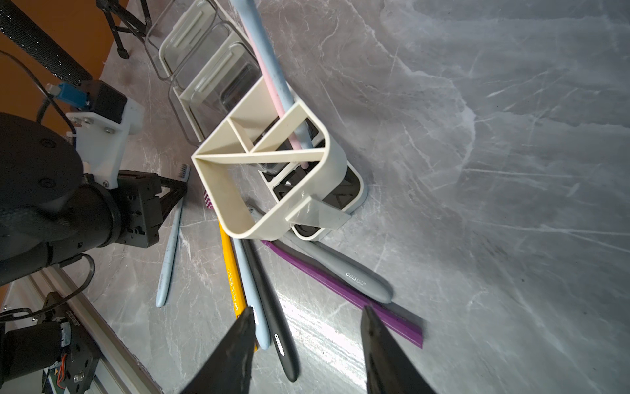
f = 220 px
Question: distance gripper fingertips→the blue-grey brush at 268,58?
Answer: 104 mm.

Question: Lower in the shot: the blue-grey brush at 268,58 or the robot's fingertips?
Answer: The robot's fingertips.

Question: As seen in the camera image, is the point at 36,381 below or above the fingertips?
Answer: Below.

